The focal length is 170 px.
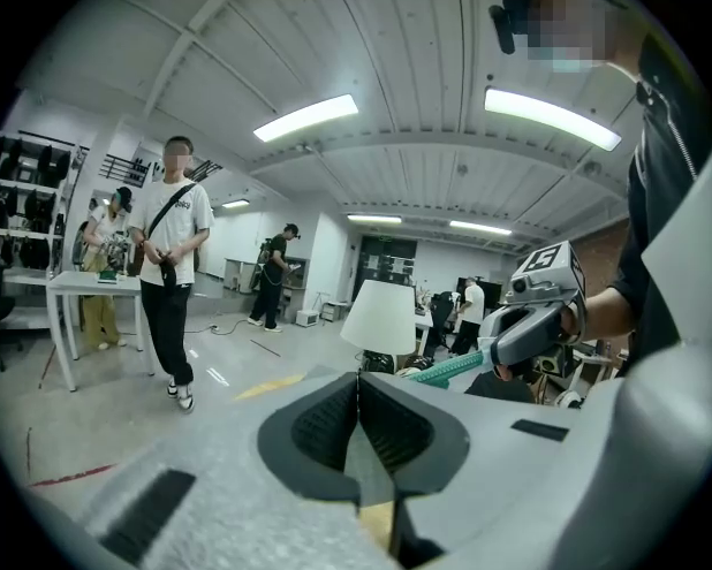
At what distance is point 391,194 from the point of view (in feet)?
10.77

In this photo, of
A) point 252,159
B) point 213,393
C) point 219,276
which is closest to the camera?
point 213,393

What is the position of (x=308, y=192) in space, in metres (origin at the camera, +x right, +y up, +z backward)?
(-1.098, 2.128, -3.664)

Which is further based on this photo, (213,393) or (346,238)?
(346,238)

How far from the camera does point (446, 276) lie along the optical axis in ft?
14.91

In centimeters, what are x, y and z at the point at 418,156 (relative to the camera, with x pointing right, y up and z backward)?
(87.1, 179.9, -202.1)

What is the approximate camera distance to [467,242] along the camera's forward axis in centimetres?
426.5

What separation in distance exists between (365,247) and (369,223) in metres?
0.69

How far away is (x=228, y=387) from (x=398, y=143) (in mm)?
3067

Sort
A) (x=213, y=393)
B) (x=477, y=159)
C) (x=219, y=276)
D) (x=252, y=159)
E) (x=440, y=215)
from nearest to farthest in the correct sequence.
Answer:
(x=213, y=393)
(x=477, y=159)
(x=252, y=159)
(x=440, y=215)
(x=219, y=276)

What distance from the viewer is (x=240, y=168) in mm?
2485

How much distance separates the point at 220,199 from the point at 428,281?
21.953 feet

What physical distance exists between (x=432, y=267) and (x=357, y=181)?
304.5 centimetres

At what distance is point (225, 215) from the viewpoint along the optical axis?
4.61 metres

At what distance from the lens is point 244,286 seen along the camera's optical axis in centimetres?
375.7

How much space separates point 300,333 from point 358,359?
3.850ft

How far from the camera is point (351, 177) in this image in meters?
2.95

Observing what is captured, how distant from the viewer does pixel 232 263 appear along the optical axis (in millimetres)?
3837

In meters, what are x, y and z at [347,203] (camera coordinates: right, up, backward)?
(-0.215, 2.042, -4.097)

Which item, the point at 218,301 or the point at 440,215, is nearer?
the point at 218,301

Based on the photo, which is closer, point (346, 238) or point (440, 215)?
point (440, 215)

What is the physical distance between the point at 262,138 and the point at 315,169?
1399mm

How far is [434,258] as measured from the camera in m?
4.62
